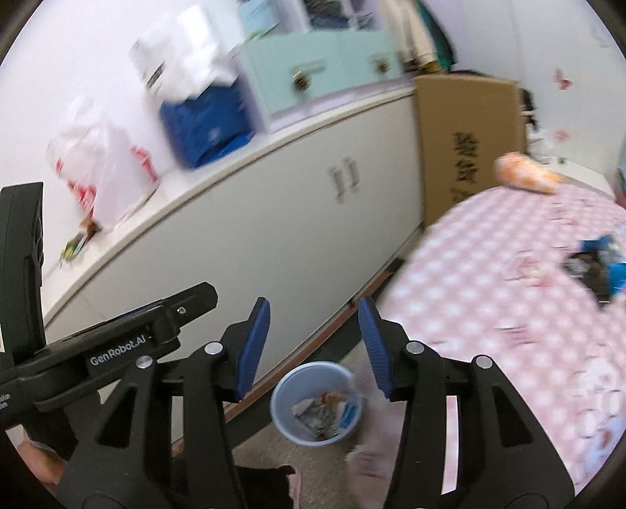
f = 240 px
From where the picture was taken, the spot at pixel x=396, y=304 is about 20.5 cm away.
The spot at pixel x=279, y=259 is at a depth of 68.0 cm.
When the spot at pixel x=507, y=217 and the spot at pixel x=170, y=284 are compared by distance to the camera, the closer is the spot at pixel x=507, y=217.
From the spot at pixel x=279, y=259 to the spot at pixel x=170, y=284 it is 31.0 cm.
